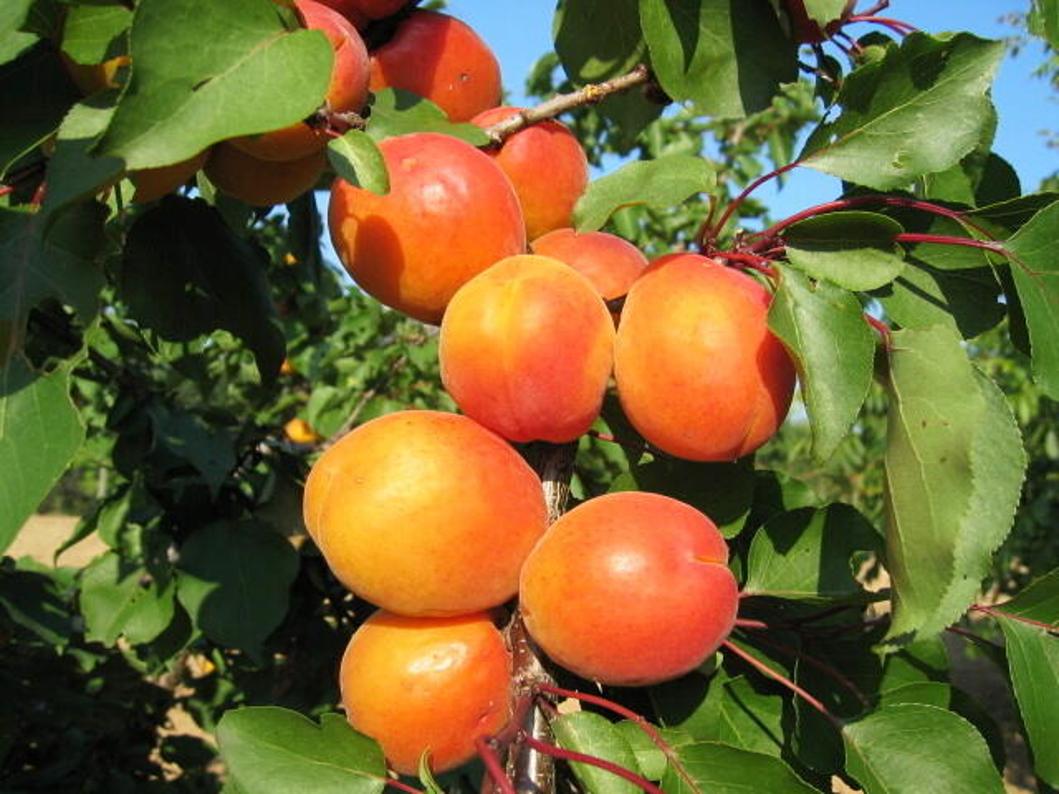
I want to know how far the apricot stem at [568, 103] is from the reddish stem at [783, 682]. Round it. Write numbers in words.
six inches
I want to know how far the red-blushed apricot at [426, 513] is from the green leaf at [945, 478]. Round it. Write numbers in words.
four inches
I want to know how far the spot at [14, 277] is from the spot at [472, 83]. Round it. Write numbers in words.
six inches
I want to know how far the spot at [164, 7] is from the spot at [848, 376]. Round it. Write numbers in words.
six inches
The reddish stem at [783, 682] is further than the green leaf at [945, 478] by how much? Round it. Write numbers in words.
two inches
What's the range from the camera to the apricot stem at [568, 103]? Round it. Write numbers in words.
fifteen inches
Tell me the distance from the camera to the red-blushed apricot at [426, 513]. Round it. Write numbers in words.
twelve inches
